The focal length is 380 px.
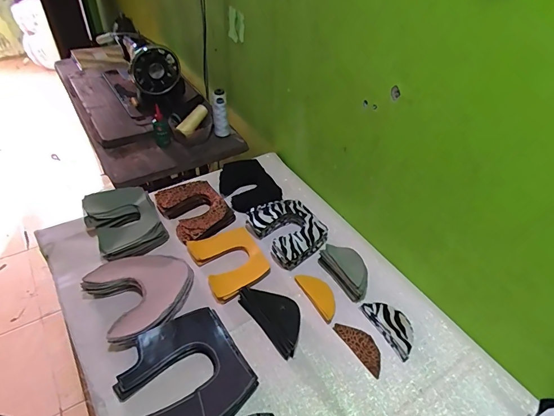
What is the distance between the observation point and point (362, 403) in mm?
594

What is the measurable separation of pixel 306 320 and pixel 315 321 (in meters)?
0.017

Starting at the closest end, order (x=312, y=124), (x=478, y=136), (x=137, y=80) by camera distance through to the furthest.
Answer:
1. (x=478, y=136)
2. (x=312, y=124)
3. (x=137, y=80)

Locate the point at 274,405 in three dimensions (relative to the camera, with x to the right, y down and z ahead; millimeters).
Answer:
(-4, 304, 583)

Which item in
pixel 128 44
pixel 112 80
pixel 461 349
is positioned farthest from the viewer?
pixel 112 80

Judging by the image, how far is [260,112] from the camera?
1092mm

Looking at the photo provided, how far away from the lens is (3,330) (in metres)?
1.500

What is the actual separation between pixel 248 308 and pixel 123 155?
656mm

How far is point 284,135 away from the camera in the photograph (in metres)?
1.051

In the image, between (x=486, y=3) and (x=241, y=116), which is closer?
(x=486, y=3)

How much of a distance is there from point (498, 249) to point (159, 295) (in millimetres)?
564

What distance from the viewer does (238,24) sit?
1.051 metres

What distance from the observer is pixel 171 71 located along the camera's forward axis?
3.858 ft

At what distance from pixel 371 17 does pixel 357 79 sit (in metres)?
0.109

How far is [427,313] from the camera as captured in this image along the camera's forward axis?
73.0 centimetres

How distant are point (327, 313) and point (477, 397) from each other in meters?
0.269

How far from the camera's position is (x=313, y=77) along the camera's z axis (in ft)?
2.762

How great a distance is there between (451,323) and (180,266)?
1.709ft

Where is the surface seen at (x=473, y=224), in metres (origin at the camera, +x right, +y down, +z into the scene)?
(0.313, 0.026, 0.602)

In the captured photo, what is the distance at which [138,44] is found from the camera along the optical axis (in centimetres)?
118.3

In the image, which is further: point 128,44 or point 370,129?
point 128,44

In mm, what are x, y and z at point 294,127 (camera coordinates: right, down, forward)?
(46, -209, 980)

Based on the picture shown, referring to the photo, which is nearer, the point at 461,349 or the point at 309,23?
the point at 461,349
